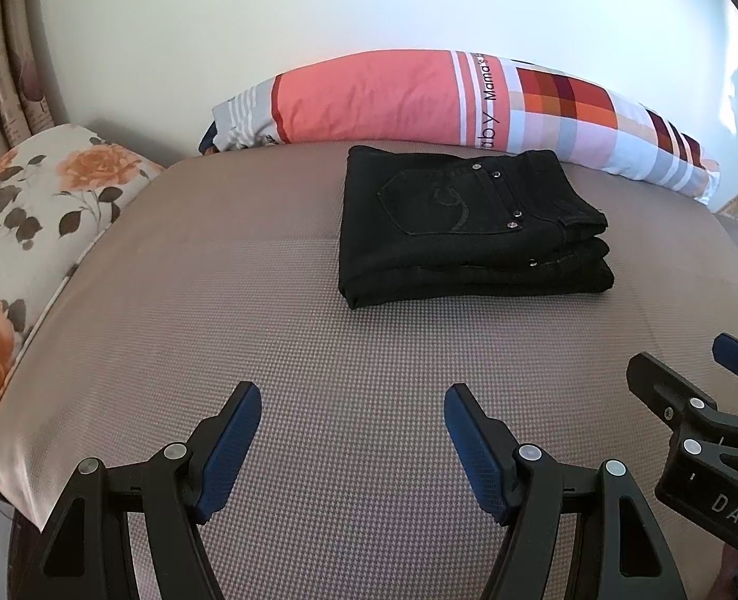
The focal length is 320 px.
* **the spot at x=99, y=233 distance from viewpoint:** 14 inches
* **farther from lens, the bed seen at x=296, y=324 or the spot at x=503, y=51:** the spot at x=503, y=51
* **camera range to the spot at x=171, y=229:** 14 inches
